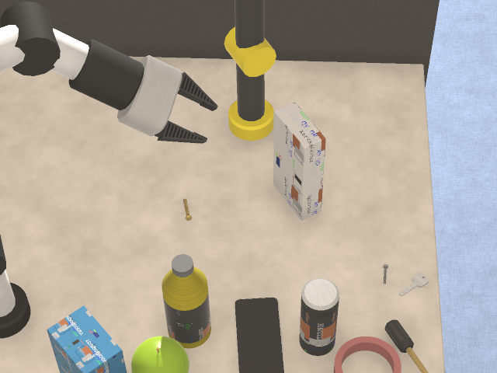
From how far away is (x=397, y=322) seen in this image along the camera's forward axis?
5.222ft

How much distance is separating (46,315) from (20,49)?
48.6 centimetres

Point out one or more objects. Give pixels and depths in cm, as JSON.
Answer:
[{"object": "bottle", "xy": [186, 303], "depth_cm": 150.1}, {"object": "box", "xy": [298, 160], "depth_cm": 164.2}]

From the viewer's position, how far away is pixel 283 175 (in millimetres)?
1729

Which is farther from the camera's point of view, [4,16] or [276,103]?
[276,103]

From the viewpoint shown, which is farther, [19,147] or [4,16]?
[19,147]

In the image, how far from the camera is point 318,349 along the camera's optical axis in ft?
5.13

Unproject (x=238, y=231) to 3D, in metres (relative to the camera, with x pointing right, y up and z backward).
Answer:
(-0.017, -0.072, -1.730)

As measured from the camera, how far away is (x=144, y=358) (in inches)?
59.23

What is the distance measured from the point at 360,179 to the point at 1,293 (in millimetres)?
617

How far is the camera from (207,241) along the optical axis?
1.72 meters

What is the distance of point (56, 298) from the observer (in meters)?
1.66

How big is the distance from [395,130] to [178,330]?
556 millimetres

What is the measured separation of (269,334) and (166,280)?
0.19 m

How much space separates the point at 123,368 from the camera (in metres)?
1.44

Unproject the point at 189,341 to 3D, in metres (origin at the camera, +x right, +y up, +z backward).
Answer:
(-0.086, -0.228, -1.581)

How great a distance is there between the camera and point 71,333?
1.42 m

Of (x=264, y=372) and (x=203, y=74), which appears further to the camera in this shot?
(x=203, y=74)
